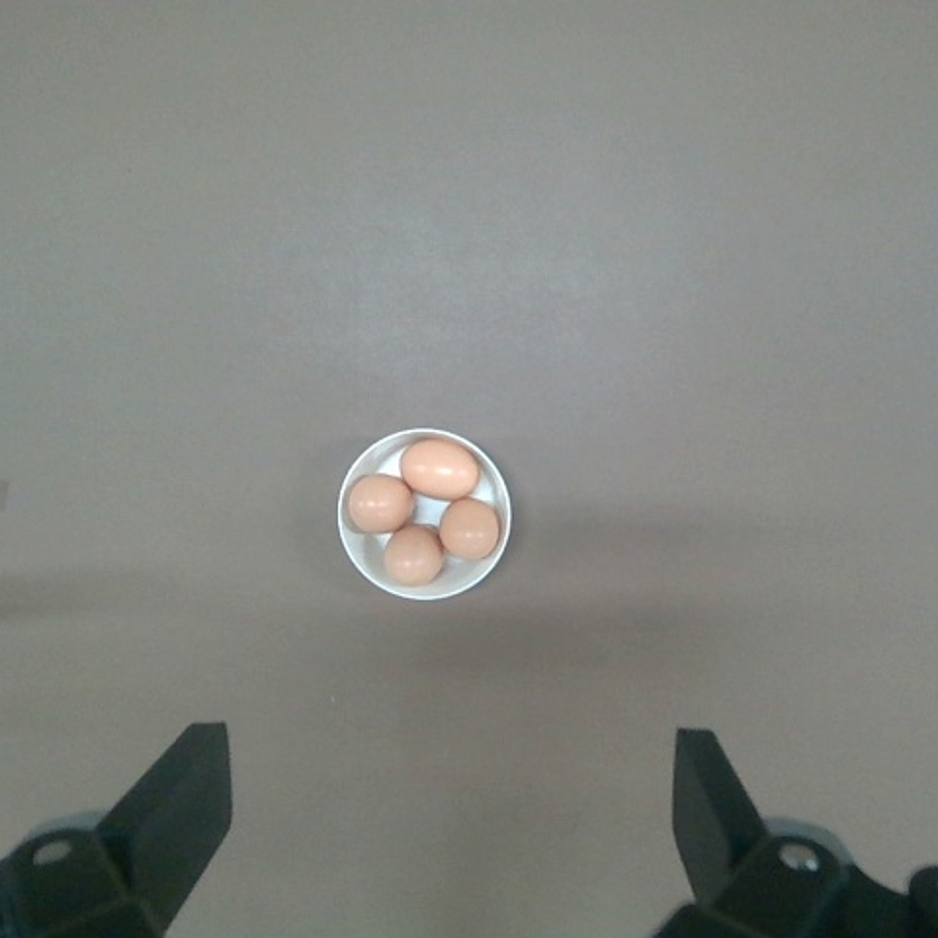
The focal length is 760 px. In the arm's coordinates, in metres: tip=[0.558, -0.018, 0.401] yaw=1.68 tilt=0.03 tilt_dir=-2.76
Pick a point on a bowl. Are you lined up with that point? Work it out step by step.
Bowl: pixel (462, 575)
Where the gripper would land: (493, 513)
Offset right in the image ≈ -0.023 m
Offset up in the image ≈ -0.045 m
Image right, in the arm's axes = (cos(yaw), sin(yaw)) = (cos(1.68), sin(1.68)) = (-0.109, 0.994)
Image up, in the arm's axes = (-sin(yaw), cos(yaw)) = (-0.994, -0.109)
Move = offset right × image right + offset up × image up = -0.023 × (-0.109, 0.994) + (-0.045) × (-0.994, -0.109) = (0.047, -0.018) m
Goal = tip + move = (0.558, -0.018) + (0.047, -0.018) = (0.605, -0.036) m
Length of the move = √(0.047² + (-0.018)²) = 0.050 m
Lined up (within 0.02 m)? 0.050 ≥ 0.02, so no
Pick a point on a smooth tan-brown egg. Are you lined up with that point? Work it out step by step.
Smooth tan-brown egg: pixel (380, 499)
Where the gripper would land: (493, 513)
Offset right in the image ≈ -0.077 m
Offset up in the image ≈ 0.012 m
Image right, in the arm's axes = (cos(yaw), sin(yaw)) = (cos(1.68), sin(1.68)) = (-0.109, 0.994)
Image up, in the arm's axes = (-sin(yaw), cos(yaw)) = (-0.994, -0.109)
Move = offset right × image right + offset up × image up = -0.077 × (-0.109, 0.994) + 0.012 × (-0.994, -0.109) = (-0.004, -0.078) m
Goal = tip + move = (0.558, -0.018) + (-0.004, -0.078) = (0.554, -0.096) m
Length of the move = √((-0.004)² + (-0.078)²) = 0.078 m
Lined up (within 0.02 m)? 0.078 ≥ 0.02, so no
